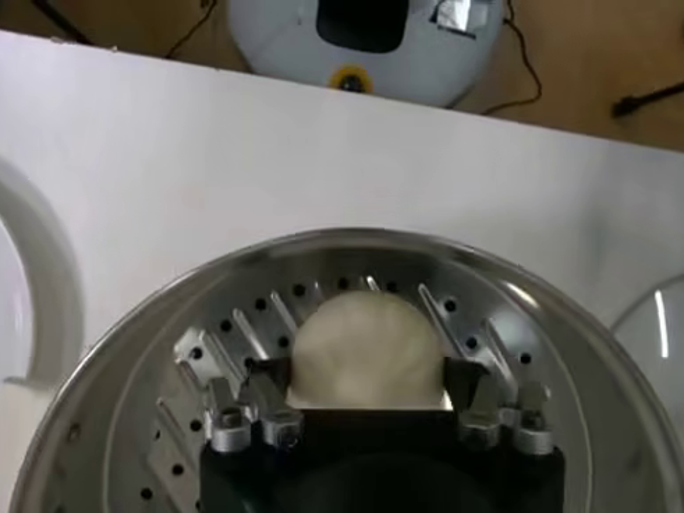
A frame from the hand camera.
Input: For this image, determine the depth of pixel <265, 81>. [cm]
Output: It's roughly 39.5 cm from the lens.
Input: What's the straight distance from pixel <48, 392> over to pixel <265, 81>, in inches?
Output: That's roughly 11.6 in.
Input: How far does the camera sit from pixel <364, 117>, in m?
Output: I'd say 0.400 m.
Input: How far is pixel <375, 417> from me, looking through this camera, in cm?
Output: The depth is 16.0 cm.
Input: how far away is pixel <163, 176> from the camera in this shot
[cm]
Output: The depth is 39.5 cm.
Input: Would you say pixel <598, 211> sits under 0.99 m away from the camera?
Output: yes
